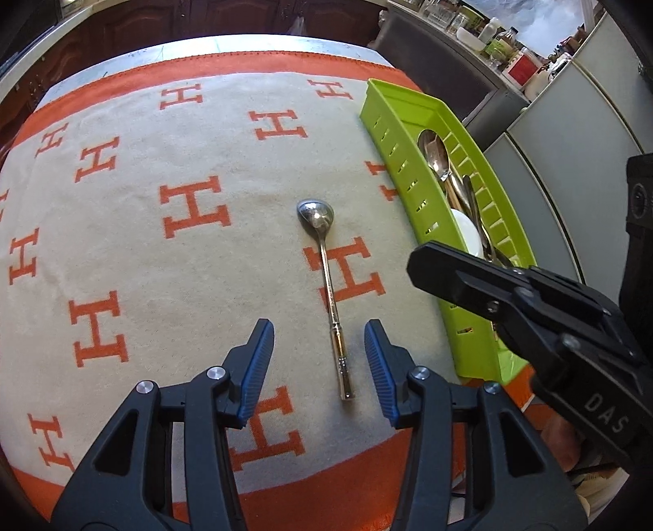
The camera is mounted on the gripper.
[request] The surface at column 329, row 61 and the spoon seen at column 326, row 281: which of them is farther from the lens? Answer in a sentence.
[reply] Looking at the surface at column 329, row 61 and the spoon seen at column 326, row 281, the one further back is the surface at column 329, row 61.
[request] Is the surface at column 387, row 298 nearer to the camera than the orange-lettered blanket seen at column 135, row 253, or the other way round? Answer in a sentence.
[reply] In this photo, of the orange-lettered blanket seen at column 135, row 253 and the surface at column 387, row 298, the one closer to the camera is the orange-lettered blanket seen at column 135, row 253.
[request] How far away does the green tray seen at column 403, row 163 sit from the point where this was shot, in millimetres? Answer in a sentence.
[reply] The range from the camera to the green tray seen at column 403, row 163 is 197 millimetres.
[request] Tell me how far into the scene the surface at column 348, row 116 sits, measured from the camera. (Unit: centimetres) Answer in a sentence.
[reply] The estimated depth of the surface at column 348, row 116 from the camera is 24.2 centimetres.
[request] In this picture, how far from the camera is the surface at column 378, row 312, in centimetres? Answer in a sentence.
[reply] The surface at column 378, row 312 is at a depth of 16.5 centimetres.
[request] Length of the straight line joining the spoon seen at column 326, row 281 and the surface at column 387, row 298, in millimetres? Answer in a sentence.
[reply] The actual distance between the spoon seen at column 326, row 281 and the surface at column 387, row 298 is close to 47 millimetres.
